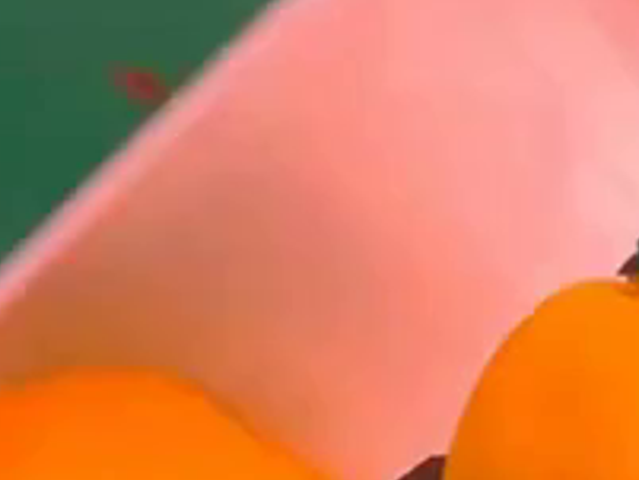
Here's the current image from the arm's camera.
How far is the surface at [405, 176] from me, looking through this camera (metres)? 0.163
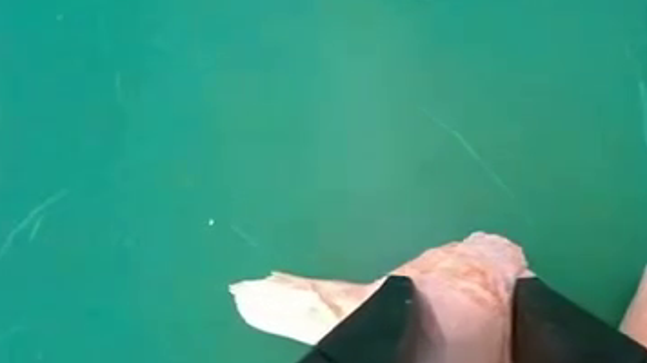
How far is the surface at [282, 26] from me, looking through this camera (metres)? 0.167
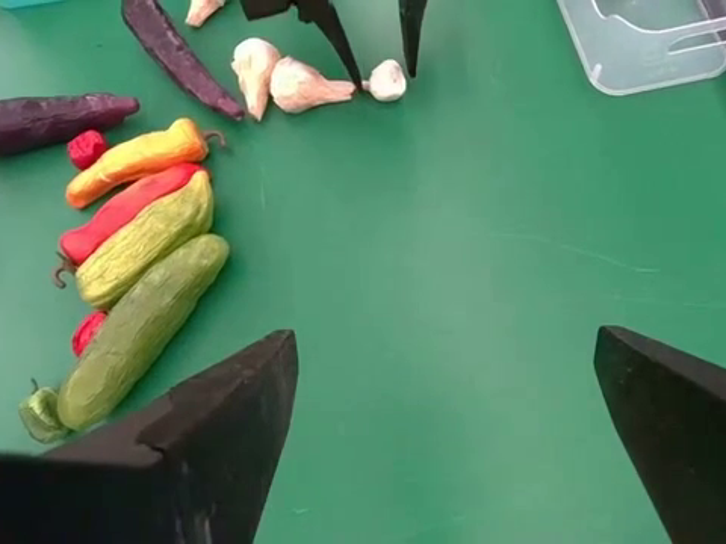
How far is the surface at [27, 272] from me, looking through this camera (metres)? 0.419
